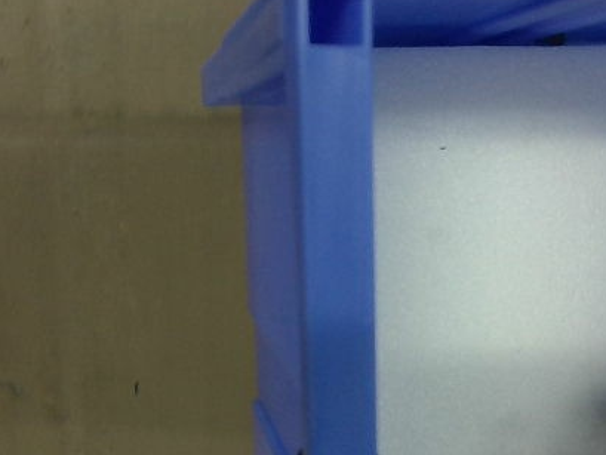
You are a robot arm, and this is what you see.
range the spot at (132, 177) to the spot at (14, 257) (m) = 0.068
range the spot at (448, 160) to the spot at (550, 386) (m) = 0.094
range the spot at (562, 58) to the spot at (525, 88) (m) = 0.016
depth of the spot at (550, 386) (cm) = 25.5
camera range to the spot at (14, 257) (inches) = 12.6
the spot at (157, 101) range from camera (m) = 0.310
